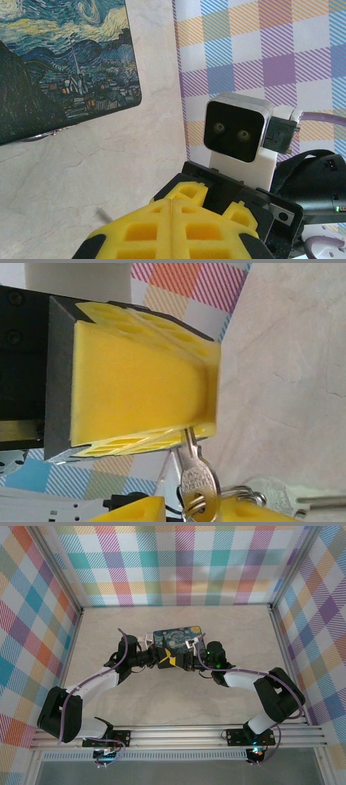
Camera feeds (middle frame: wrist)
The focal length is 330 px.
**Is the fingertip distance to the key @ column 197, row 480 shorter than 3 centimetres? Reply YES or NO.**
YES.

